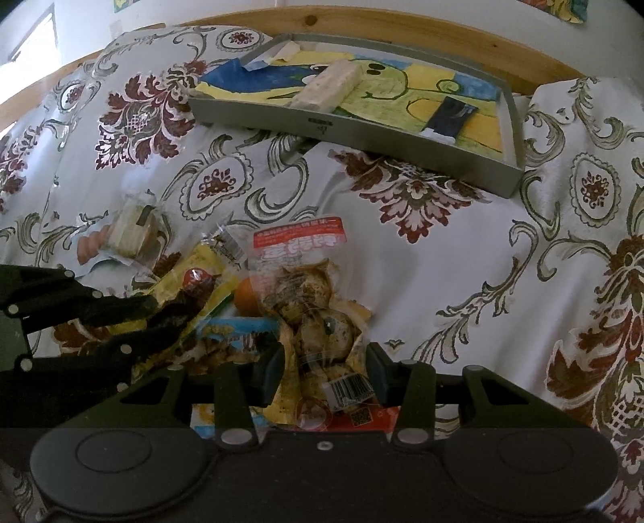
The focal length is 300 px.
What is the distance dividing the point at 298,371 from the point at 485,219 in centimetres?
17.9

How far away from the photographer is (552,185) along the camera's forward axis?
19.9 cm

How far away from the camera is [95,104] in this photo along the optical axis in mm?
265

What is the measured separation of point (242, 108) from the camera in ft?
0.846

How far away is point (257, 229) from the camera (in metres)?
0.232

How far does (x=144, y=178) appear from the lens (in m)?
0.290

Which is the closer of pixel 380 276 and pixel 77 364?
pixel 77 364

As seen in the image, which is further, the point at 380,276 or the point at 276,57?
the point at 276,57

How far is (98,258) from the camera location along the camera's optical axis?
0.235m

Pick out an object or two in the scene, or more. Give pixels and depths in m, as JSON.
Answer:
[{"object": "grey tray", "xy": [354, 133], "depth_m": 0.240}]

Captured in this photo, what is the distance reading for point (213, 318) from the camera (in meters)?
0.202

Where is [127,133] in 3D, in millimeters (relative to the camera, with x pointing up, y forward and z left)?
(180, 284, 247)

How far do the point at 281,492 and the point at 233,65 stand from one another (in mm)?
429

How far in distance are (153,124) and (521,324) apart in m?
0.427

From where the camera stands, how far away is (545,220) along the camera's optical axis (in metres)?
0.197

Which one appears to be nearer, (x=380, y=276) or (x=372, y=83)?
(x=380, y=276)

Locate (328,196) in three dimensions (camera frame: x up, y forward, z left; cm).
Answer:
(6.7, 24.1, -0.2)

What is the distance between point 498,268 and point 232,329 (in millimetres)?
199
